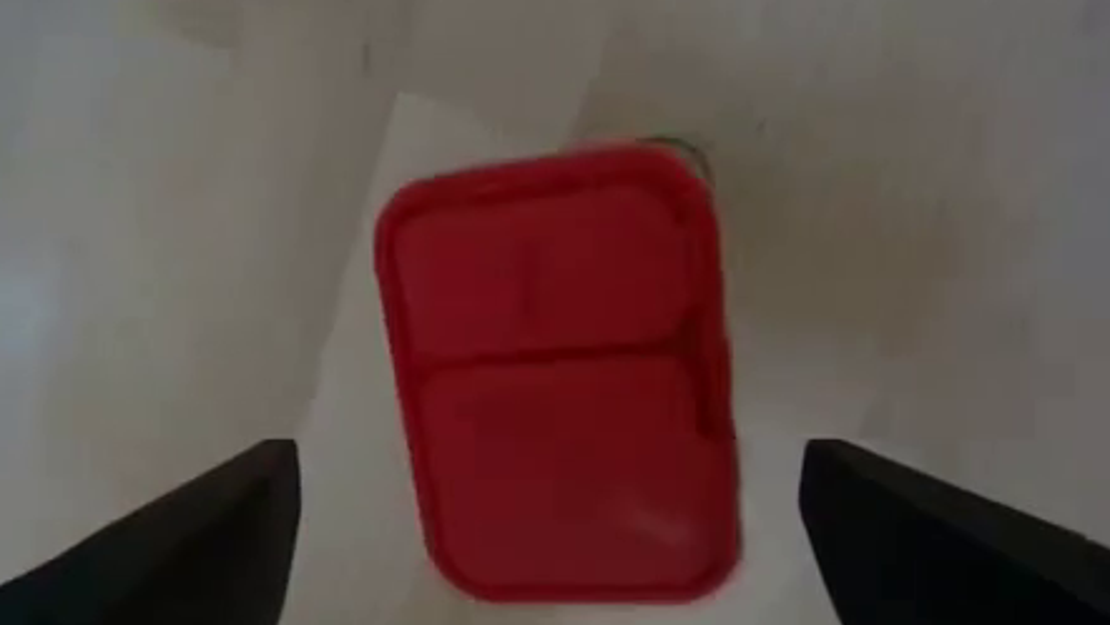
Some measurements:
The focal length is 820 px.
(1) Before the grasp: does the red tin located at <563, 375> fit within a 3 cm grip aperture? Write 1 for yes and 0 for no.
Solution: 0
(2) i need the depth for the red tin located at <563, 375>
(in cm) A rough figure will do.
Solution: 11 cm
